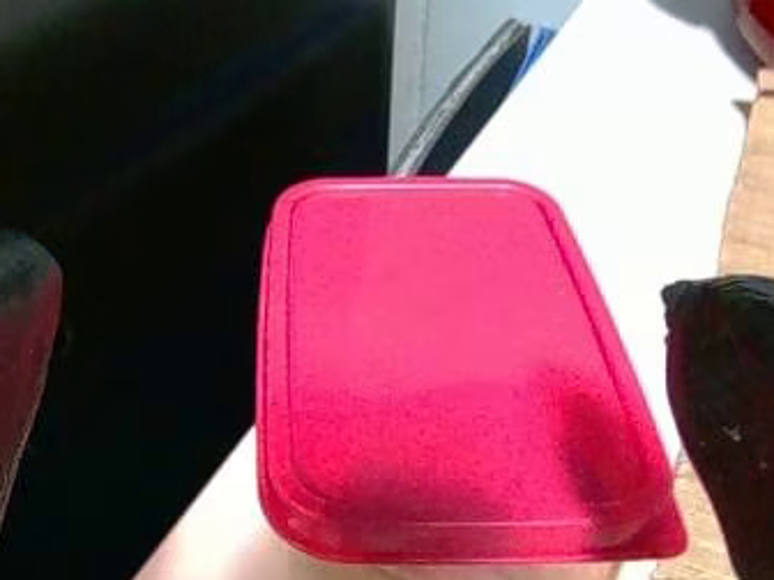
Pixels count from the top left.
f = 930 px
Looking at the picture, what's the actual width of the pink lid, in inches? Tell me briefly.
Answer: Something like 2.3 in.
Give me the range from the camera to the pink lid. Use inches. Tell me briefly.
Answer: About 5.5 in from the camera.
